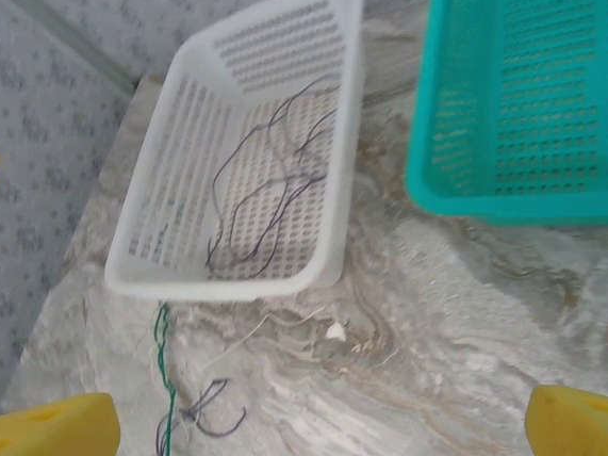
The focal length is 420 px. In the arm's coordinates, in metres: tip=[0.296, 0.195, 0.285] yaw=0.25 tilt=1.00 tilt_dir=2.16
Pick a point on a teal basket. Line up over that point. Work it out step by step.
Teal basket: pixel (535, 131)
Spot straight below the gripper: (492, 445)
Gap right in the image ≈ 0.090 m
Gap up in the image ≈ 0.257 m
Image right, in the arm's axes = (cos(yaw), sin(yaw)) = (cos(0.25), sin(0.25)) = (0.969, 0.247)
Image up, in the arm's axes = (-sin(yaw), cos(yaw)) = (-0.247, 0.969)
Move = gap right * image right + gap up * image up = 0.090 * (0.969, 0.247) + 0.257 * (-0.247, 0.969) = (0.024, 0.271) m
Target = tip + move = (0.296, 0.195) + (0.024, 0.271) = (0.320, 0.466) m
Distance to move = sqrt(0.024^2 + 0.271^2) = 0.272 m
Already lined up (within 0.02 m)? 0.272 >= 0.02, so no
